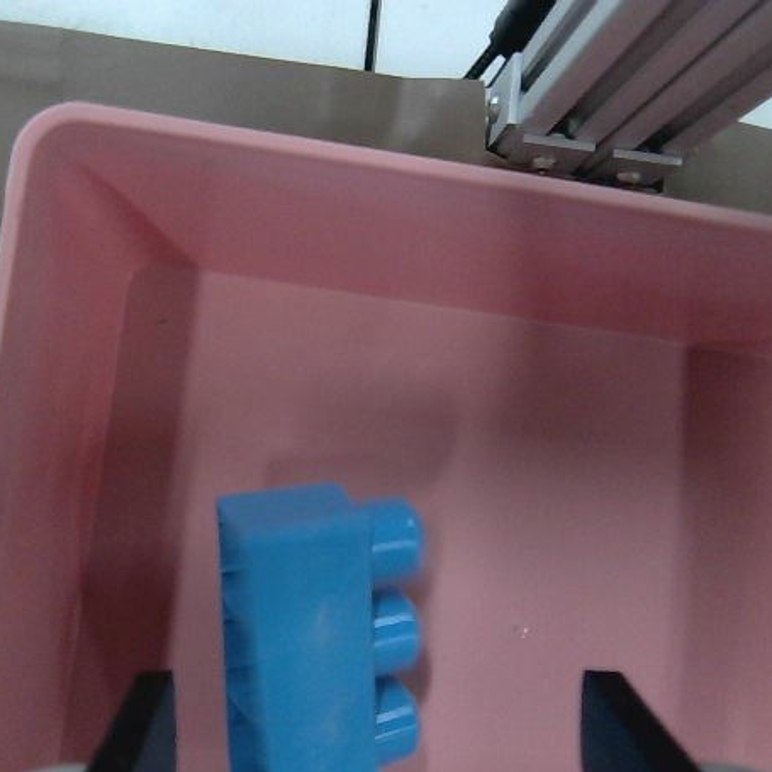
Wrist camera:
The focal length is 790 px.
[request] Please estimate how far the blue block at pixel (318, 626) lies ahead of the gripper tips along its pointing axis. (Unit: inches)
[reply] 2.7in.
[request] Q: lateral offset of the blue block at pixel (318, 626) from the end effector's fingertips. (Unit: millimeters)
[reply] 15mm to the left.
